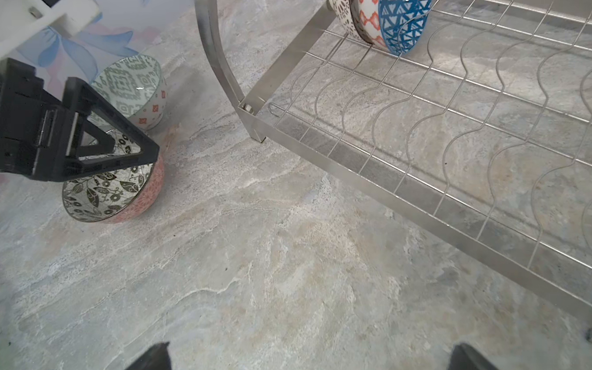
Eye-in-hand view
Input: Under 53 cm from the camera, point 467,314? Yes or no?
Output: Yes.
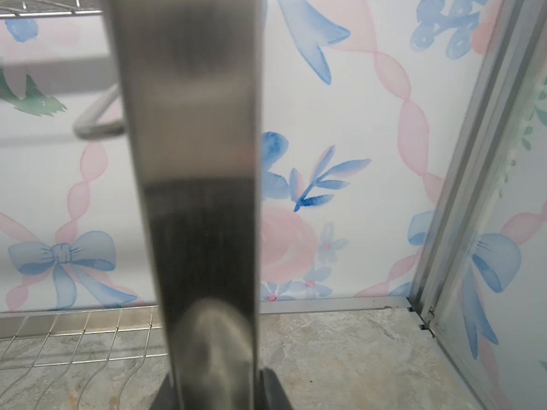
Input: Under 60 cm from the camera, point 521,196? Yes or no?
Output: Yes.
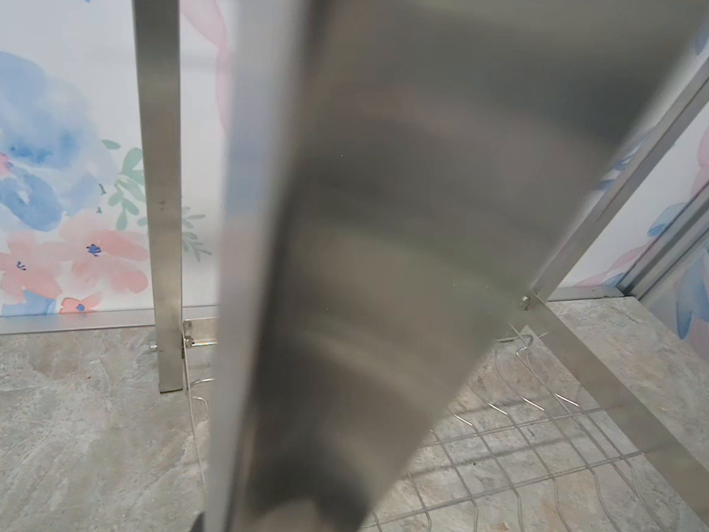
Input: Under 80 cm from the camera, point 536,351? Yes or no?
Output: Yes.
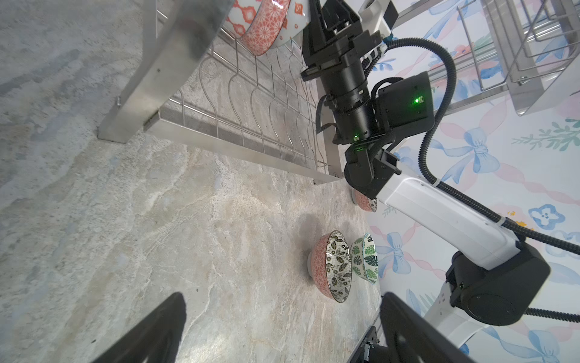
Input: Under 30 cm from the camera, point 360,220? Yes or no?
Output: No.
